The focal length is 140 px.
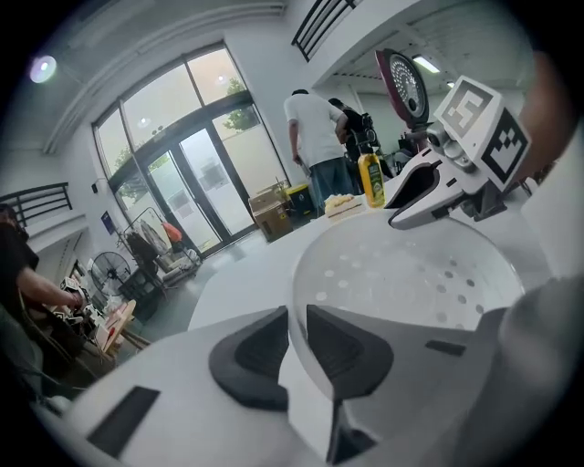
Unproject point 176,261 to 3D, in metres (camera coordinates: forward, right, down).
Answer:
(2.447, -2.566, 0.530)

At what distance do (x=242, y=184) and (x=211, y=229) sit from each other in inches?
43.91

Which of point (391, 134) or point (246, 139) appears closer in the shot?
point (246, 139)

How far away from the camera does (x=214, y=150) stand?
213.6 cm

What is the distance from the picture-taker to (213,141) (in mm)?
2066

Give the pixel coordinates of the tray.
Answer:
[411, 273]

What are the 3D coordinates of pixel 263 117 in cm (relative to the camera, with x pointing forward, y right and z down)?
(204.7, -58.0, -221.4)

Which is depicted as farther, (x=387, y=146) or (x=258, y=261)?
(x=387, y=146)

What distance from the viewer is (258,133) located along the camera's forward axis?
2275 mm

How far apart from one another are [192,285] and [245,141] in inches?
110.78

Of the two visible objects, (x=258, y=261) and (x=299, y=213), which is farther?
(x=299, y=213)

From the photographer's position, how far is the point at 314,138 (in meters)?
1.098

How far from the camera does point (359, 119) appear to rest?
1.210 meters

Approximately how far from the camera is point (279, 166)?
8.602 feet

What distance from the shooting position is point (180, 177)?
205.9cm

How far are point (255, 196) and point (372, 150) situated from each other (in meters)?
2.225

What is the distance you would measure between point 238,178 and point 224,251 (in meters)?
1.498

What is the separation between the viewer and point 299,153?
1.223 m
